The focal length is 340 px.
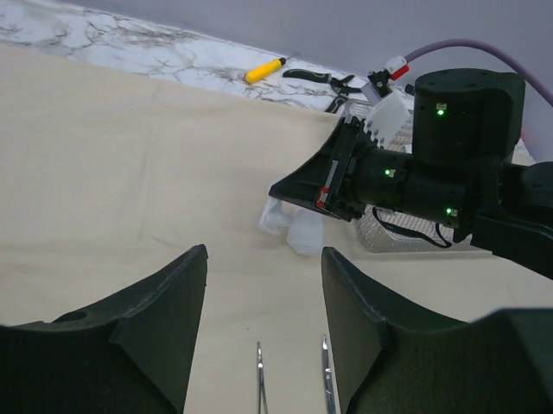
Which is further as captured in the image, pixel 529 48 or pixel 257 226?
pixel 529 48

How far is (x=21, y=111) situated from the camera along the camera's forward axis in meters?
0.415

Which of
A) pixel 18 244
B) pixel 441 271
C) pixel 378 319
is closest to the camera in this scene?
pixel 378 319

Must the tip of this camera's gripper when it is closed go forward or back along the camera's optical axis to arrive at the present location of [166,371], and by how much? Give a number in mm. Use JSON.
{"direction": "back", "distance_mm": 54}

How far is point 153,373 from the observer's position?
85mm

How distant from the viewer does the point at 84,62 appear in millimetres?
481

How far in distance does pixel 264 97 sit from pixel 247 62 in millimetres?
85

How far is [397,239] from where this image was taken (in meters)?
0.447

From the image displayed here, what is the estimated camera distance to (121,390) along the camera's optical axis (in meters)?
0.069

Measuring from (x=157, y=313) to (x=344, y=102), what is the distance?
612mm

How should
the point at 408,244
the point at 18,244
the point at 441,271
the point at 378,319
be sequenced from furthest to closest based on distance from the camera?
the point at 441,271 → the point at 408,244 → the point at 18,244 → the point at 378,319

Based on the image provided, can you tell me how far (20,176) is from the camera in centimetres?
38.2

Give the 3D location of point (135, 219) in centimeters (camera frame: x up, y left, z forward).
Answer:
(-1.0, 17.3, 40.4)

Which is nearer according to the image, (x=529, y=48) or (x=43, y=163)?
(x=43, y=163)

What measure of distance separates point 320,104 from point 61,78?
0.407 m

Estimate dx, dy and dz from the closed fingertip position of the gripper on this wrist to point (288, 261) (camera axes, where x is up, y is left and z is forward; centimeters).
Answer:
(-4.8, -1.8, 29.9)

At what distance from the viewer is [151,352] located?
0.085 meters

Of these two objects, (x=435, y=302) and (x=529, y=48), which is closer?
(x=435, y=302)

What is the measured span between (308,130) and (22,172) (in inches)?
15.79

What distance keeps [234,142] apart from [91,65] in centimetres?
23.2

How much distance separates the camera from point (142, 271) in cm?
38.1

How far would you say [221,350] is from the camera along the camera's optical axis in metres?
0.372

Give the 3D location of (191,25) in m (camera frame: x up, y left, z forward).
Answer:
(0.325, 0.154, 0.586)

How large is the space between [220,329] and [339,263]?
0.978 ft

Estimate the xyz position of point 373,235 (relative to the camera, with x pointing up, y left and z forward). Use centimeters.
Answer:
(-3.3, -13.0, 46.8)

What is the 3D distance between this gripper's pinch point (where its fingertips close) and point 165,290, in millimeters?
60

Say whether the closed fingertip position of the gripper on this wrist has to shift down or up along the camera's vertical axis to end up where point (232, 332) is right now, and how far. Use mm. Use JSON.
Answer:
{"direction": "down", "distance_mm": 119}
